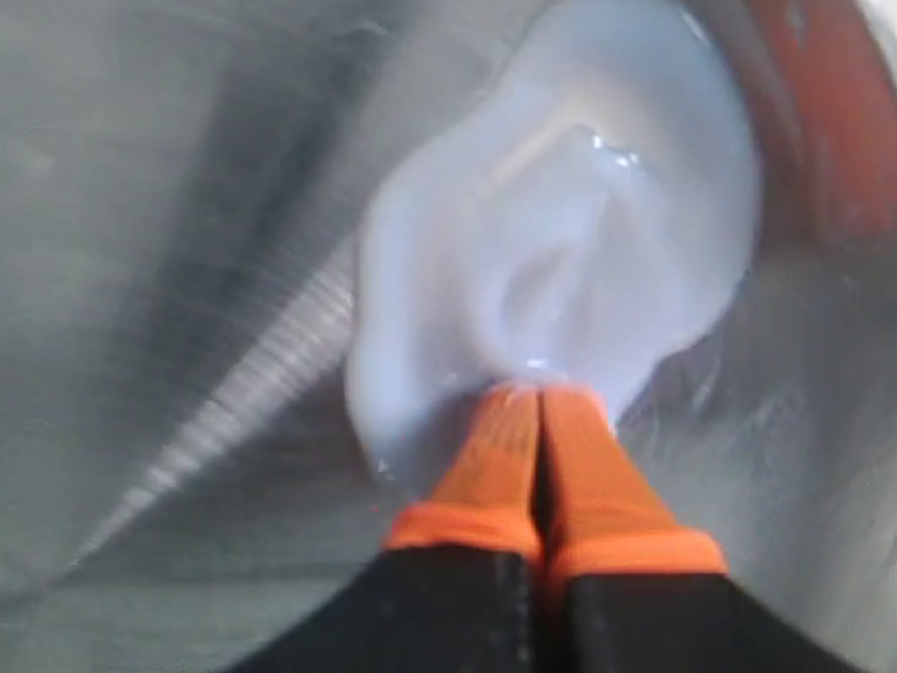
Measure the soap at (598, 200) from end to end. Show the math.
Actual span ≈ 7.5 cm
Opposite edges: (364, 446), (727, 66)
Span in pixels = sqrt((727 - 364)^2 + (446 - 66)^2) = 526 px
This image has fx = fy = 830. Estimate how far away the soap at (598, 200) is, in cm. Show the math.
Distance = focal length * actual span / span in pixels = 830 * 7.5 / 526 = 11.8 cm
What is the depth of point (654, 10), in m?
0.113
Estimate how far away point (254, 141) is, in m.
0.107
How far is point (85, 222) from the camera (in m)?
0.105
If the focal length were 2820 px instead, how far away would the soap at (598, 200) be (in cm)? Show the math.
Distance = focal length * actual span / span in pixels = 2820 * 7.5 / 526 = 40.2 cm
